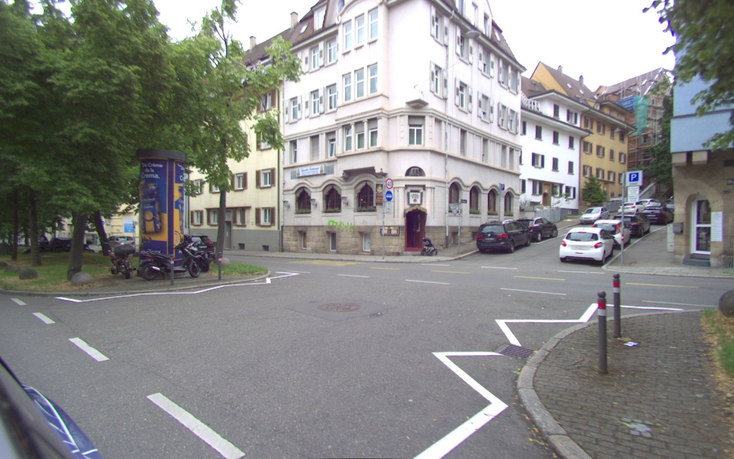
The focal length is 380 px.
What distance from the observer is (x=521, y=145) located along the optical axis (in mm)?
40957

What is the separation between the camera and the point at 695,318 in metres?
6.20

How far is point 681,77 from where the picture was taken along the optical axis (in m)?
2.55

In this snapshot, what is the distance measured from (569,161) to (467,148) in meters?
28.6

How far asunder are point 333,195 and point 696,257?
1819 centimetres

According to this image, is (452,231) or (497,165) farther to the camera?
(497,165)

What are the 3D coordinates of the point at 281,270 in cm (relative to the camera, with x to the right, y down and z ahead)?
(-369, 191, 1765)

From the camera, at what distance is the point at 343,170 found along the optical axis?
2359cm

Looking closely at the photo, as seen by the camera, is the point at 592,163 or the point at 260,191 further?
the point at 592,163

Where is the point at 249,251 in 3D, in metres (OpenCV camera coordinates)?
(-9.26, 1.89, 31.44)

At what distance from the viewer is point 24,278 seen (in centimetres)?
1351

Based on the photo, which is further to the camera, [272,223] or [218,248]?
[218,248]

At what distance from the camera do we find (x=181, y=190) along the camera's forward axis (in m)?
19.2

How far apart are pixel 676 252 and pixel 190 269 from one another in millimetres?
18355

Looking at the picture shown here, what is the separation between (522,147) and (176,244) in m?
37.9

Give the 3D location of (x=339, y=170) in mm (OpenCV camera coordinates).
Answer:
(-1352, -3542, 23835)

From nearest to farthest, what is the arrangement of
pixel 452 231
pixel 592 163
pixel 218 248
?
pixel 452 231
pixel 218 248
pixel 592 163

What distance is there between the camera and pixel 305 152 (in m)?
27.3

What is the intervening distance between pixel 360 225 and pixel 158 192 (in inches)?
505

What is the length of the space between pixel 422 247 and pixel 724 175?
12389 mm

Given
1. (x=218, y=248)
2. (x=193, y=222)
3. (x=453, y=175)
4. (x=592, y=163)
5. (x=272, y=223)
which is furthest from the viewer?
(x=592, y=163)

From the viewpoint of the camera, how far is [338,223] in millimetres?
24723

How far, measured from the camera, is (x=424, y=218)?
22.2 m
